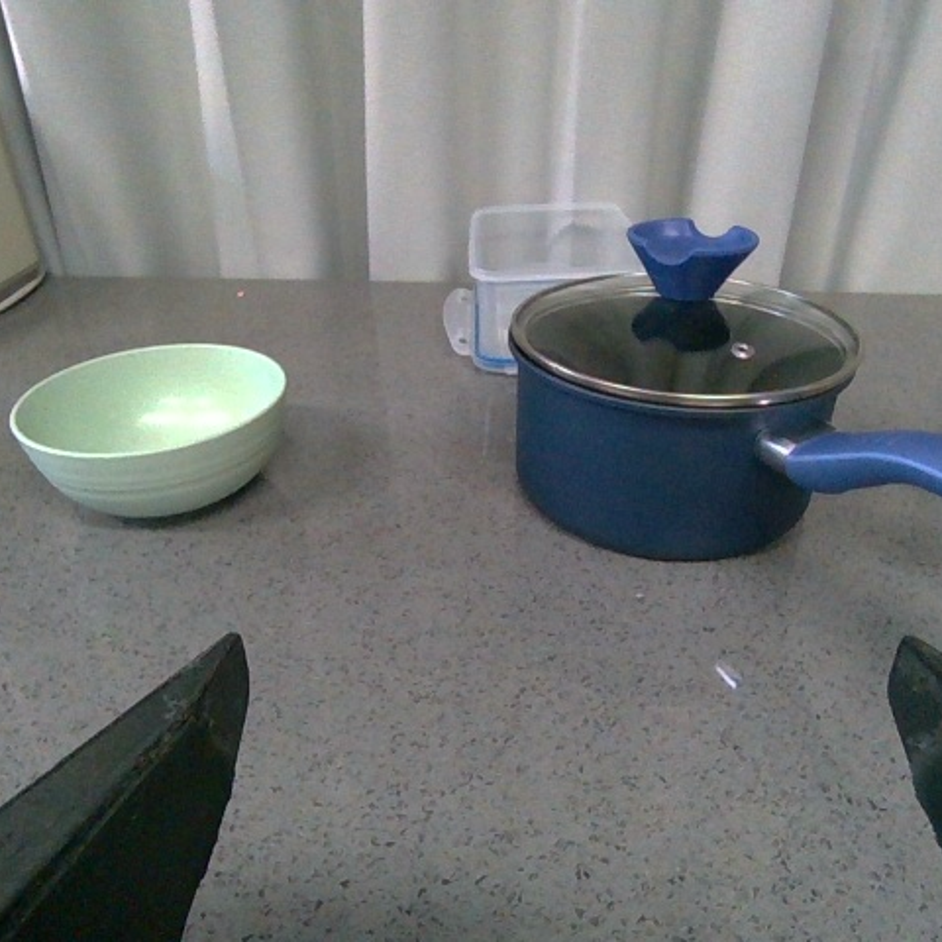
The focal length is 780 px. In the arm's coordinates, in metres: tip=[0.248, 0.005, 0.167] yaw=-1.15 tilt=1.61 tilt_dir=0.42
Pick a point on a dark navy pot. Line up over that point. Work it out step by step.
Dark navy pot: pixel (685, 422)
Going straight down, the gripper lands: below the image
Offset right in the image ~ 0.073 m
Offset up in the image ~ 0.229 m
Image right, in the arm's axes = (cos(yaw), sin(yaw)) = (cos(-1.15), sin(-1.15)) = (0.408, -0.913)
Image up, in the arm's axes = (-sin(yaw), cos(yaw)) = (0.913, 0.408)
Move = offset right * image right + offset up * image up = 0.073 * (0.408, -0.913) + 0.229 * (0.913, 0.408) = (0.239, 0.027) m
Goal = tip + move = (0.248, 0.005) + (0.239, 0.027) = (0.487, 0.032) m
Length of the move = sqrt(0.239**2 + 0.027**2) = 0.241 m
Already lined up (within 0.02 m)? 0.241 >= 0.02, so no
